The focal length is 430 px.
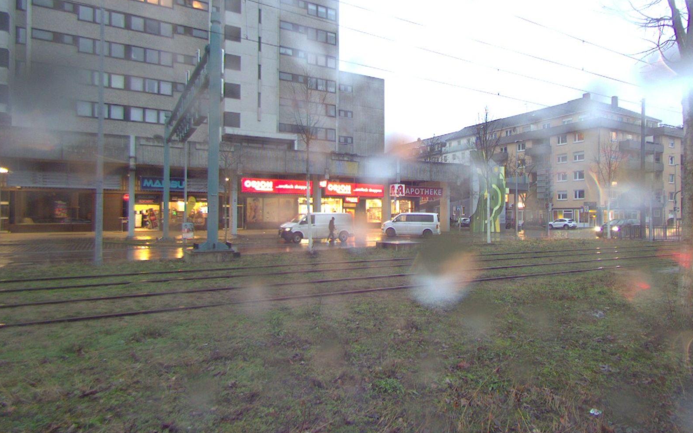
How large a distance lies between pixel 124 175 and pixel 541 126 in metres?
59.4

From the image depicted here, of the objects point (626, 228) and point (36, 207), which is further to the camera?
point (36, 207)

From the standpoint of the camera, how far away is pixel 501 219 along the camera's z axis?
46.4 metres

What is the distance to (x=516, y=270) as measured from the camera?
34.2 feet

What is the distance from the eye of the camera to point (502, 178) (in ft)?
153

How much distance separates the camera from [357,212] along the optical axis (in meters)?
46.1

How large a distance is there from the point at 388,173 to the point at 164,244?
68.1ft

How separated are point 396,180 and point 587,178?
37662 millimetres

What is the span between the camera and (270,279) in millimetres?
8920

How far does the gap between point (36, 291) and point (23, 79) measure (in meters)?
39.5

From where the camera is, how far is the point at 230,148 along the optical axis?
3273cm

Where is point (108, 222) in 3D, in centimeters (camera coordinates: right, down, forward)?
(-1897, 44, 3563)

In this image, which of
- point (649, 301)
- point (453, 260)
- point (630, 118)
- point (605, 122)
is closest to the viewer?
point (649, 301)

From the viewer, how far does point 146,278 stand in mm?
8938

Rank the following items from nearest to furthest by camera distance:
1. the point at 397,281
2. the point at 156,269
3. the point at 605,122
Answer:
the point at 397,281 → the point at 156,269 → the point at 605,122

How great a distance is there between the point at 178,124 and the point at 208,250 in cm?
1131

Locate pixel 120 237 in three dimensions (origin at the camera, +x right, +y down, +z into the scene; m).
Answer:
(-13.89, 1.23, 27.49)

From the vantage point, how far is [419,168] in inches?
1609

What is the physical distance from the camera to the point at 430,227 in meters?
34.0

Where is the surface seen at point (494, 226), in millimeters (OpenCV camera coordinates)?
(16158, 1050, 46103)

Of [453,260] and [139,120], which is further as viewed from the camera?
[139,120]

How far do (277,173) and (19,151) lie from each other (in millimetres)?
19757
